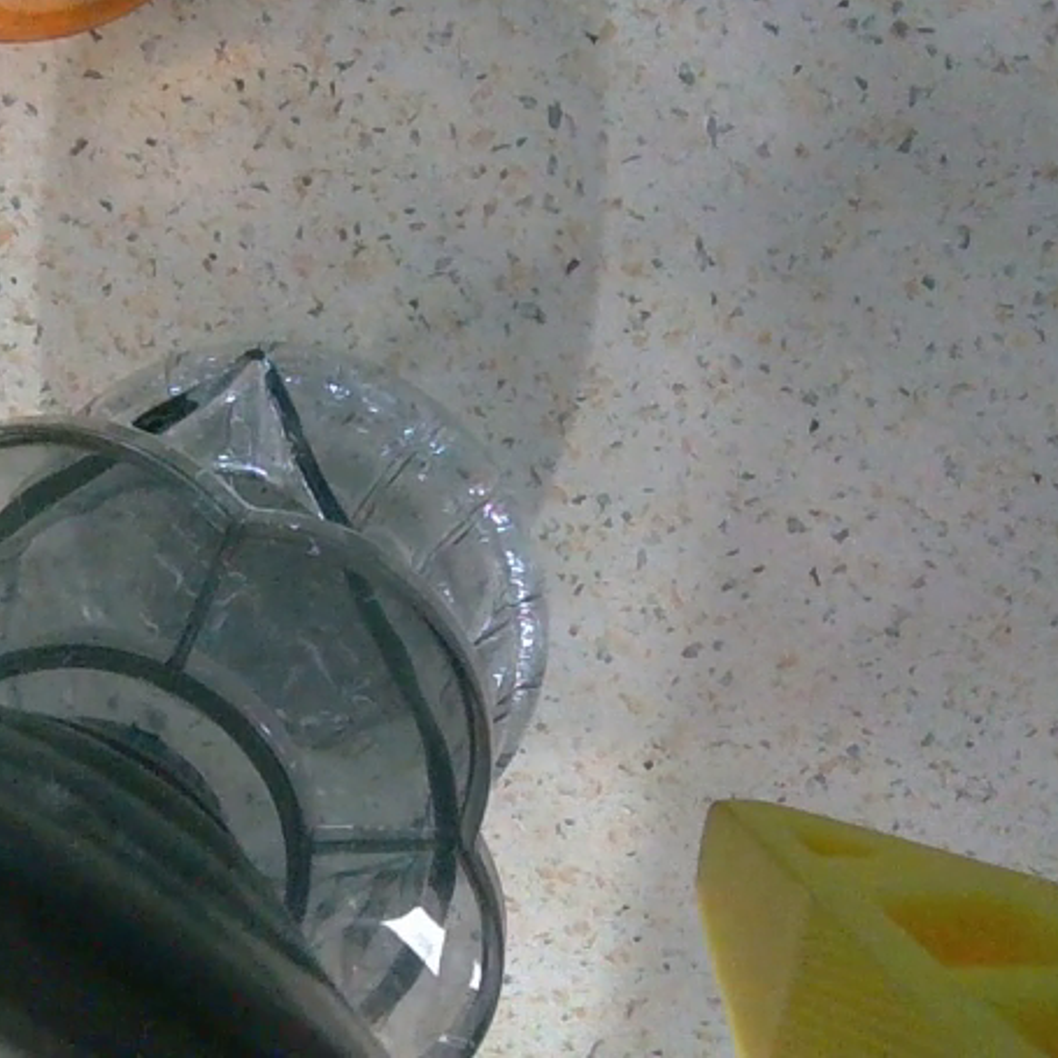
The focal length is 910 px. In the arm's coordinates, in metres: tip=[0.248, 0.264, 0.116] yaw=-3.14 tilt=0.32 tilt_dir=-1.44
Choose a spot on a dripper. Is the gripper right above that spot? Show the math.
Dripper: pixel (215, 640)
Spot straight below the gripper: (418, 822)
Error right in the picture ≈ -0.021 m
Error up in the picture ≈ 0.020 m
Picture right, in the arm's axes = (cos(yaw), sin(yaw)) = (cos(-3.14), sin(-3.14)) = (-1.000, -0.002)
Picture up, in the arm's axes = (-sin(yaw), cos(yaw)) = (0.002, -1.000)
Move = error right × picture right + error up × picture up = -0.021 × (-1.000, -0.002) + 0.020 × (0.002, -1.000) = (0.021, -0.020) m
Goal = tip + move = (0.248, 0.264) + (0.021, -0.020) = (0.269, 0.244) m
Distance to move = √(0.021² + (-0.020)²) = 0.029 m
Lined up (within 0.02 m)? 0.029 ≥ 0.02, so no
